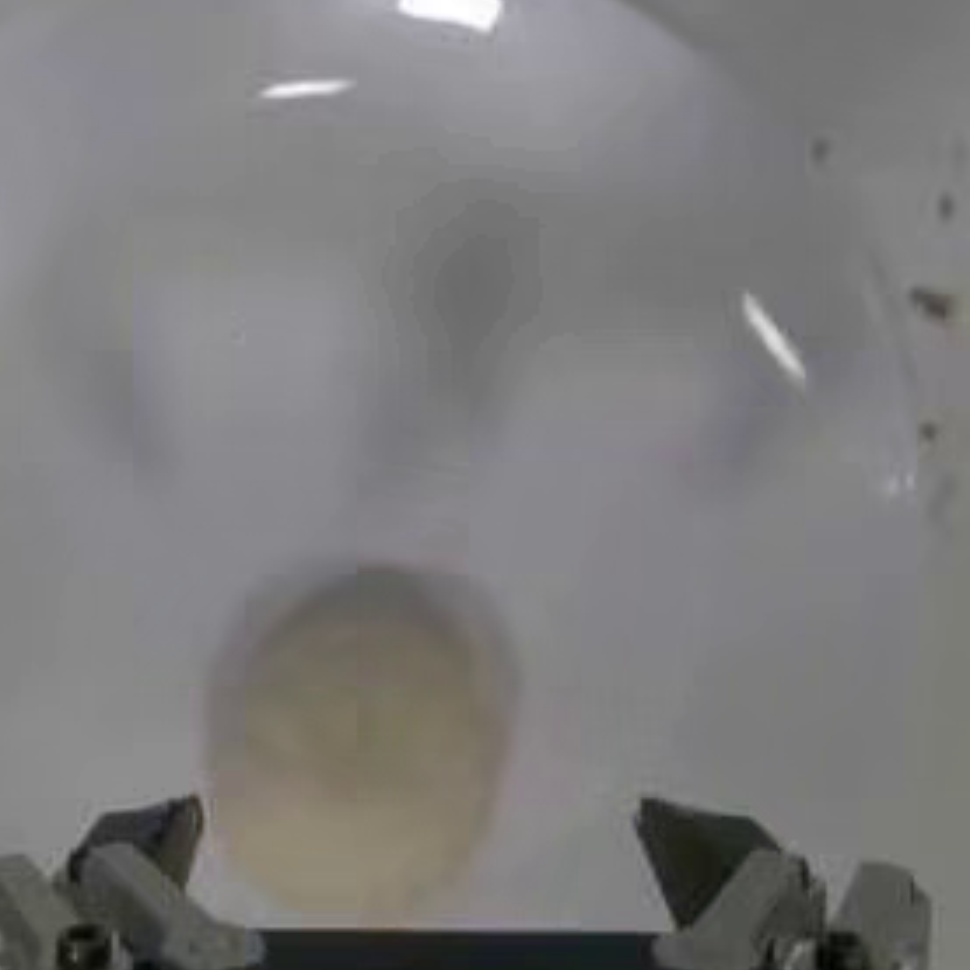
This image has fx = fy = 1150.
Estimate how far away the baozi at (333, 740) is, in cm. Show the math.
Real size ≈ 8.5 cm
Opposite edges: (211, 740), (509, 740)
Size in pixels = 509 − 211 = 298 px
Depth = focal length × real size ÷ size in pixels = 1150 × 8.5 ÷ 298 = 32.8 cm
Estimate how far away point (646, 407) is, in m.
0.33
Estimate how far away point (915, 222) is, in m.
0.35
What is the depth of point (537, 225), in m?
0.32
